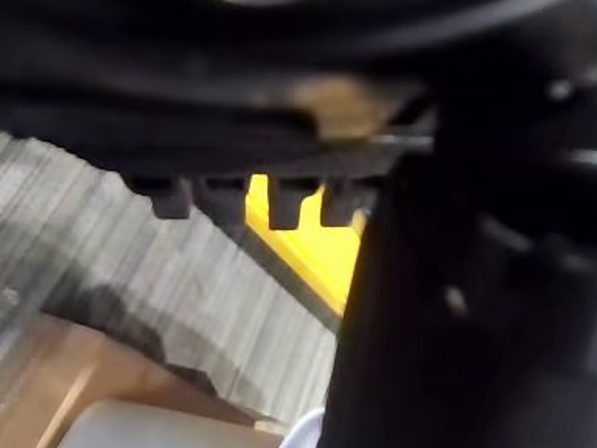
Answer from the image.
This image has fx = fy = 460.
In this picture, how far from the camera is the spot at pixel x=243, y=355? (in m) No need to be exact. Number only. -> 1.01
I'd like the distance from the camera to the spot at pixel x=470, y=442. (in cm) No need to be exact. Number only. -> 4
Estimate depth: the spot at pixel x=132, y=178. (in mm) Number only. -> 99
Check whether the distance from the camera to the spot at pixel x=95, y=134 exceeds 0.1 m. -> no
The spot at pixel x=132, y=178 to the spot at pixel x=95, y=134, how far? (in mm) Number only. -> 42
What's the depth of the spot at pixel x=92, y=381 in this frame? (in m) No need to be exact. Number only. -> 0.53
